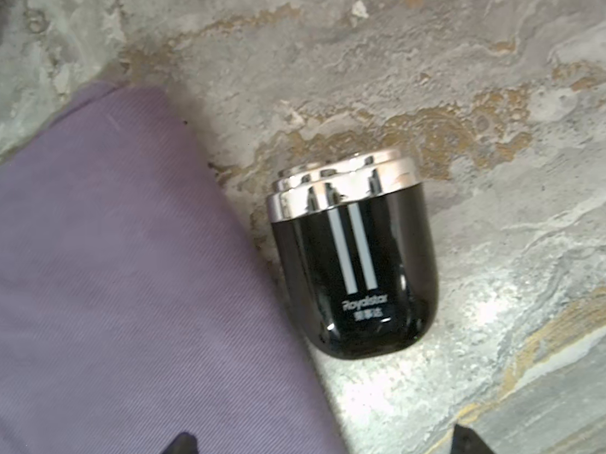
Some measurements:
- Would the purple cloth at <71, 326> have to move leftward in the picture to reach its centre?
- No.
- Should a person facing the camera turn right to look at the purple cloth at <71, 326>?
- Yes.
